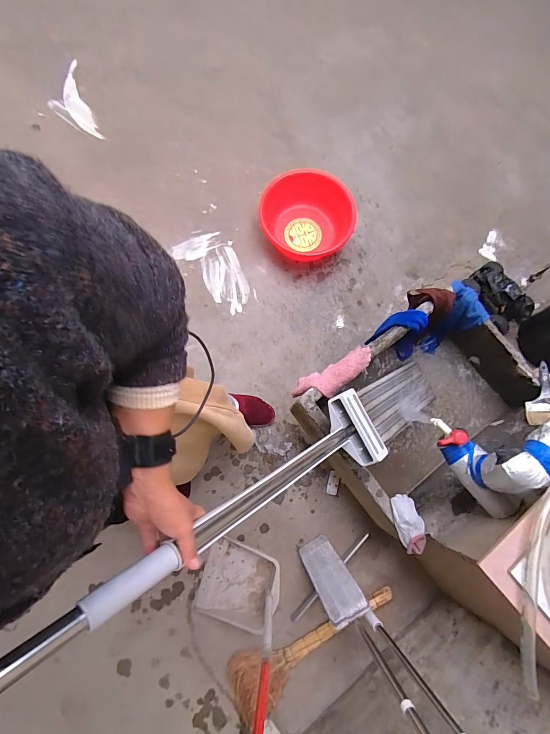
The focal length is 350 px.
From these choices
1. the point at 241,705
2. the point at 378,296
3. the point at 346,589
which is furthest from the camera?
the point at 378,296

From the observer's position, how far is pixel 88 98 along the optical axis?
155.1 cm

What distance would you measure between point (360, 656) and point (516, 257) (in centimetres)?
160.0

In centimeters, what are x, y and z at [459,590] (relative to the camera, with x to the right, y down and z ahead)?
(54.5, 66.3, 100.3)

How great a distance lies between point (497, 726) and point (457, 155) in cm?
187.7

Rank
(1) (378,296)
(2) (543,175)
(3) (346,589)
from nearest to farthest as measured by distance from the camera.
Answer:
(3) (346,589)
(1) (378,296)
(2) (543,175)

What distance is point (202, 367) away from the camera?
4.324 feet

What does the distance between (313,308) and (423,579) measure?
1032 millimetres

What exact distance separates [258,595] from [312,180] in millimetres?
1496

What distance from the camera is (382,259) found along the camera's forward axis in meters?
1.48

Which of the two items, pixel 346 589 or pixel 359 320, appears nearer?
pixel 346 589

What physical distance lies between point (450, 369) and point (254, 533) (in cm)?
84.5

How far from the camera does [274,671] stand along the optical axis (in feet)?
3.37

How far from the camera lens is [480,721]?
2.354ft

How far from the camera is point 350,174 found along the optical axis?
1566 mm

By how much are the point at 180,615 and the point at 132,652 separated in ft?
0.61

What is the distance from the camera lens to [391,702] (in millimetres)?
900

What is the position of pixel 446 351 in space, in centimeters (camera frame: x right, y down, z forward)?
(54.5, -4.4, 113.3)

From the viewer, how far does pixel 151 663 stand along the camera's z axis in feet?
3.52

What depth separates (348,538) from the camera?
1.17 meters

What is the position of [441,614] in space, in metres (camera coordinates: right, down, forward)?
(0.511, 0.765, 1.041)

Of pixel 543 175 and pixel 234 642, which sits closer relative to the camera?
pixel 234 642

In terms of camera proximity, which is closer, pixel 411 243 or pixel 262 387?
pixel 262 387
